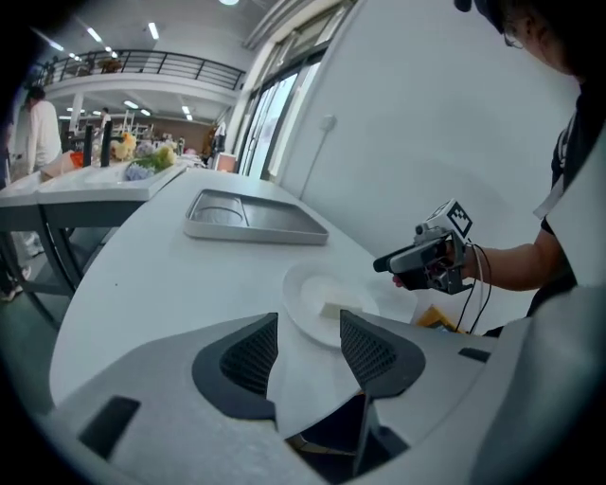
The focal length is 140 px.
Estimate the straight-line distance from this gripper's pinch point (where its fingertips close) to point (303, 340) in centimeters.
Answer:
6.2

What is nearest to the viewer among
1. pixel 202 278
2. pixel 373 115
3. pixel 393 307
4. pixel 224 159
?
pixel 202 278

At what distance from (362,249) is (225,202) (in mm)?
432

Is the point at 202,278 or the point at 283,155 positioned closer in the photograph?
the point at 202,278

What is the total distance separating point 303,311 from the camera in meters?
0.165

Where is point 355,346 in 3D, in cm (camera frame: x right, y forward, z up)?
(3.0, 7.3, -6.4)

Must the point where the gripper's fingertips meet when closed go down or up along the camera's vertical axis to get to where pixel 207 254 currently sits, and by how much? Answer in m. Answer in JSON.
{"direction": "up", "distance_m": 0.034}

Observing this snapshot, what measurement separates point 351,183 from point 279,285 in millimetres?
633

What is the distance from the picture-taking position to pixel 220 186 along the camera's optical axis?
20.82 inches

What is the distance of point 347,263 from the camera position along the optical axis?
332 mm

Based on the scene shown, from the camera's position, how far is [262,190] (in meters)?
0.706

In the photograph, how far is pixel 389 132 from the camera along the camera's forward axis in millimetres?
487

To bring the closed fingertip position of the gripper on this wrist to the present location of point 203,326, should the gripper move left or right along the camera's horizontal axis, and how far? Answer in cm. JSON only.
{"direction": "left", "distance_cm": 11.1}

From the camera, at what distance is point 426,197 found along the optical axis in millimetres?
415

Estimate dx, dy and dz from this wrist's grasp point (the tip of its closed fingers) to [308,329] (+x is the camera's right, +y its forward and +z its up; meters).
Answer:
(-0.006, 0.030, -0.041)

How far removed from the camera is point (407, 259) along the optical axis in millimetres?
194

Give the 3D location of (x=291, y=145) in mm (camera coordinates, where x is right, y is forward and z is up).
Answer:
(-121, 997, 760)

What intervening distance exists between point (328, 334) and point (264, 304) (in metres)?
0.083

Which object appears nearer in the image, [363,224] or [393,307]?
[393,307]

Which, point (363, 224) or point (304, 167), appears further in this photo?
point (304, 167)

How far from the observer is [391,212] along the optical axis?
523 mm

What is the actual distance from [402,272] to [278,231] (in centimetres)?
24.4

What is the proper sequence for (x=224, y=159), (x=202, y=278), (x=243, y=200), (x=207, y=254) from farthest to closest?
(x=224, y=159)
(x=243, y=200)
(x=207, y=254)
(x=202, y=278)

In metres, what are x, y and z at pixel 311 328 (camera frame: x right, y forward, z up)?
(0.006, 0.144, -0.096)

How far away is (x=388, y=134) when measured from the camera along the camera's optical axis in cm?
49.3

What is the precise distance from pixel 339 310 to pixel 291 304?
6.0cm

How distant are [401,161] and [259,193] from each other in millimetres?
628
